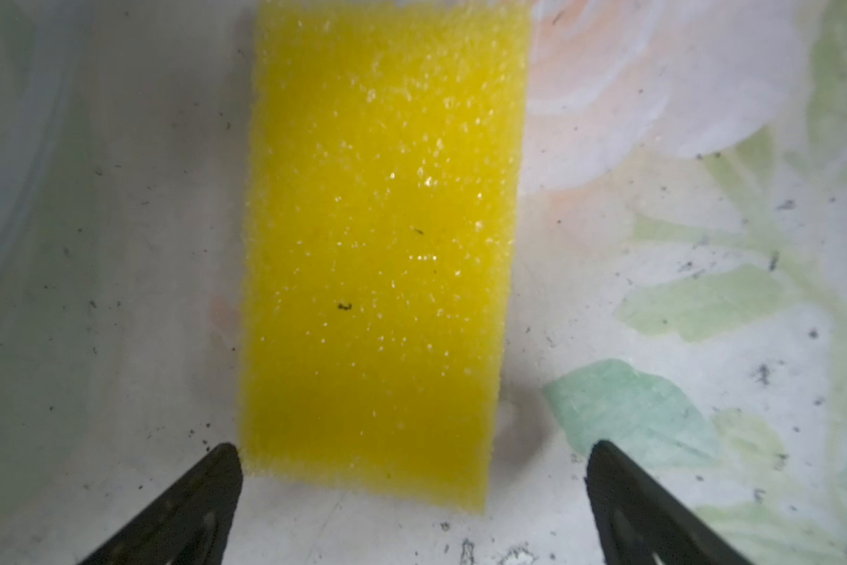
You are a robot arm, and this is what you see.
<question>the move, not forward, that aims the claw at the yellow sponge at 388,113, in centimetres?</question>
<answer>0.7 left, 7.7 up</answer>
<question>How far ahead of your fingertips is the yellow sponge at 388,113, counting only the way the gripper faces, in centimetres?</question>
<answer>5.4</answer>
